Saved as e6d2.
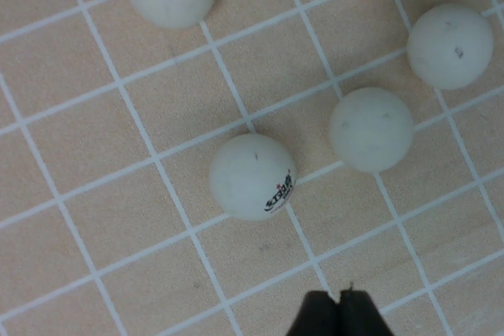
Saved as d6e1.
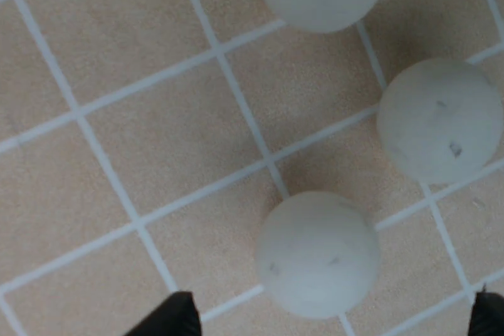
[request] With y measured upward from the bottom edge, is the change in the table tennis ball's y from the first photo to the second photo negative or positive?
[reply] Negative
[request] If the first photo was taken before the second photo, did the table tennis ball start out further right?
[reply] Yes
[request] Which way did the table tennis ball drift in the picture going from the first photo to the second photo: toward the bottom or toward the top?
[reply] Toward the bottom
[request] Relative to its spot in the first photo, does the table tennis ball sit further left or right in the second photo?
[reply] Left
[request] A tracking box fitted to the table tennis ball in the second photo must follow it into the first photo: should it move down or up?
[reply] Up
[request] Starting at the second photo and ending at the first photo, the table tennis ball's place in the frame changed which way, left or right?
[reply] Right
